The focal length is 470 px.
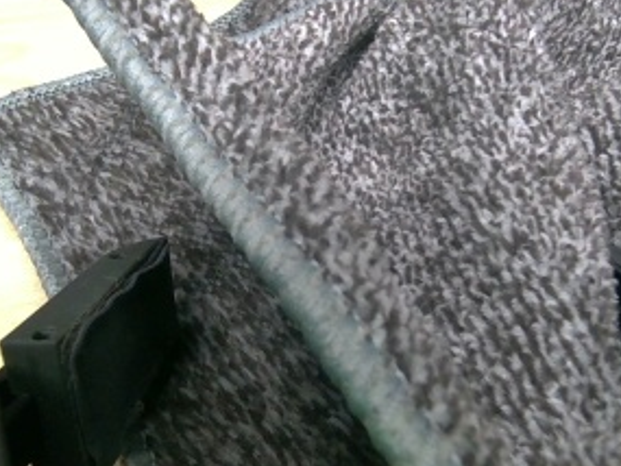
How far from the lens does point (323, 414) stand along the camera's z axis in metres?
0.092

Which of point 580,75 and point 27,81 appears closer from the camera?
point 580,75

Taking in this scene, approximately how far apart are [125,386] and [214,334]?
2.5 cm

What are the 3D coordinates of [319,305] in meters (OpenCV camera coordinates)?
(0.001, 0.008, 0.052)

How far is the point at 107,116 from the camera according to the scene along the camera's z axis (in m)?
0.126

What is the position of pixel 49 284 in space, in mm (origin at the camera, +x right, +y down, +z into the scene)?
(-54, 11, 99)

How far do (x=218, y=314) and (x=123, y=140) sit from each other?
0.175 feet

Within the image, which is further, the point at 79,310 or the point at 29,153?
the point at 29,153

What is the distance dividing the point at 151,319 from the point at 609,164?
0.103 meters

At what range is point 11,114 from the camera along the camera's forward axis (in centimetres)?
12.3

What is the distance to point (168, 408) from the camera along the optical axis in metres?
0.089

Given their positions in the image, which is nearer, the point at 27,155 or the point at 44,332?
the point at 44,332

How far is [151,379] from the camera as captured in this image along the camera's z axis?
0.080 m

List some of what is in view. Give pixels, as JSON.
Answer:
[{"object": "grey cloth", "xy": [388, 199]}]

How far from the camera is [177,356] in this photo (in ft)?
0.296

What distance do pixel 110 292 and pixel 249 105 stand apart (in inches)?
1.34

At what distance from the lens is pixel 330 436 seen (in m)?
0.091

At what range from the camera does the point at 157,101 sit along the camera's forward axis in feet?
0.220
